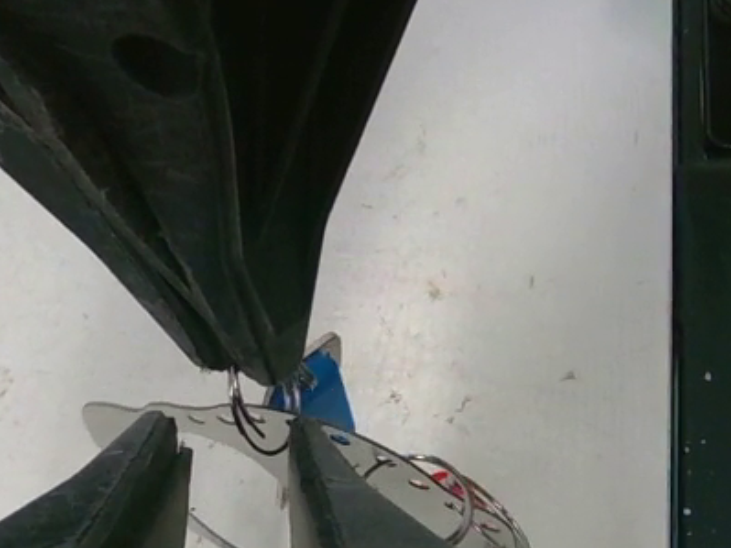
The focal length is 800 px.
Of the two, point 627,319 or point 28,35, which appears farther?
point 627,319

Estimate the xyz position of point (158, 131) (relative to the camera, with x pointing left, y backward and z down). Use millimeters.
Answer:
(22, -85, -15)

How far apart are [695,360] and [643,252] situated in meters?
0.058

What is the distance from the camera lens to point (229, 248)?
105 mm

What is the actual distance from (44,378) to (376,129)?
21.8cm

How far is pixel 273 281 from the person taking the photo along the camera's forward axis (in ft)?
0.398

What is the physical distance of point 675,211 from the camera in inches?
15.11

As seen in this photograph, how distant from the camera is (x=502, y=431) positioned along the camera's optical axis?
326mm

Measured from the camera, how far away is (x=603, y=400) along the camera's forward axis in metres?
0.330

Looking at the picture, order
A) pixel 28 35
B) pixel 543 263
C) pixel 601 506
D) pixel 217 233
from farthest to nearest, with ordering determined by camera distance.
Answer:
pixel 543 263
pixel 601 506
pixel 217 233
pixel 28 35

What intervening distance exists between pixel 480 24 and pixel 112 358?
28.3cm

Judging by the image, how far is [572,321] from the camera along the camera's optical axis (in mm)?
354

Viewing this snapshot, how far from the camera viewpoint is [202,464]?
330 millimetres

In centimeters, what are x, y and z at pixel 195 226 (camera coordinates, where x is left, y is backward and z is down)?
(2.2, -10.0, -0.6)

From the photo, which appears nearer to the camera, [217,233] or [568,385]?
[217,233]

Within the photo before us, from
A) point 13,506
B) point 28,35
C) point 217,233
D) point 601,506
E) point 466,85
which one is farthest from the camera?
point 466,85

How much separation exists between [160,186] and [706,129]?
1.193 feet

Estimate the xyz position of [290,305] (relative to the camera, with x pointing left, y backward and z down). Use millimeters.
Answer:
(13, -130, 5)

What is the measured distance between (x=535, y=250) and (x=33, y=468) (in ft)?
0.822

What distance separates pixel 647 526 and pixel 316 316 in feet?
0.535

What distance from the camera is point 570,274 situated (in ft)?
1.210

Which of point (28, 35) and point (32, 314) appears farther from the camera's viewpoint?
point (32, 314)

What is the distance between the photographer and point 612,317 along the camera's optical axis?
1.157 feet
